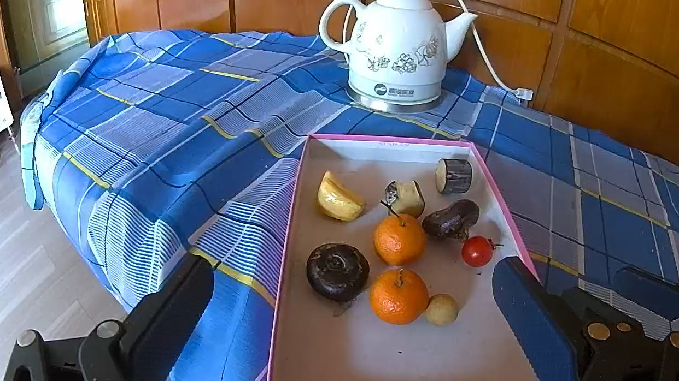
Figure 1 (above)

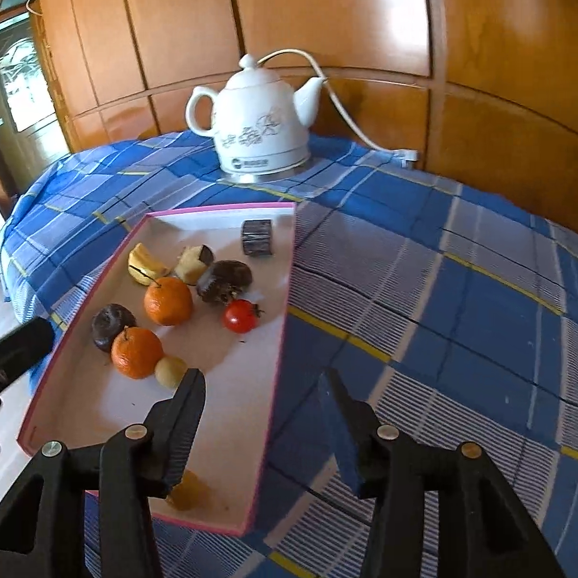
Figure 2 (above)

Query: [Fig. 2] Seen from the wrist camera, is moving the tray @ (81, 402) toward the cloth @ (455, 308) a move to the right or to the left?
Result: Right.
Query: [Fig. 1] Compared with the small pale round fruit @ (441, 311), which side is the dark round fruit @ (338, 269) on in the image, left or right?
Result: Left.
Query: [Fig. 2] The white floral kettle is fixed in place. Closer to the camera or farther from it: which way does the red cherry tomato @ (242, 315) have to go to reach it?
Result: Farther.
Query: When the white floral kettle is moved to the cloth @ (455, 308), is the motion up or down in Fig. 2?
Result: Down.
